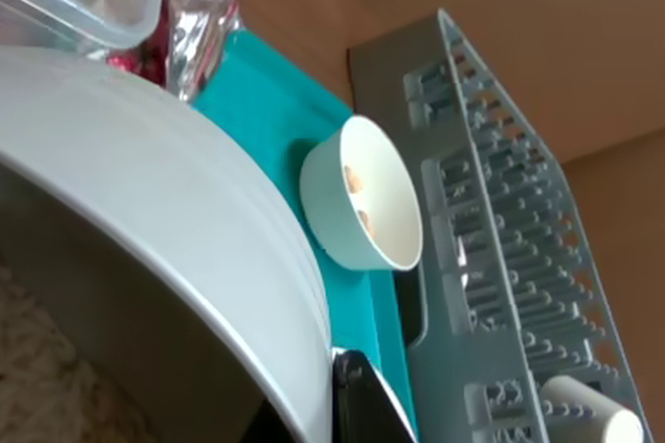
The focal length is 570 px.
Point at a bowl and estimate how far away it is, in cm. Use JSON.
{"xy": [378, 201], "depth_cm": 47.4}
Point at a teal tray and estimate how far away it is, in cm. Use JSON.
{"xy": [265, 102], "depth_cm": 41.8}
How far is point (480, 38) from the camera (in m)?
0.786
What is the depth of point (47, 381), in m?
0.122
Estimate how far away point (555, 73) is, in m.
0.875
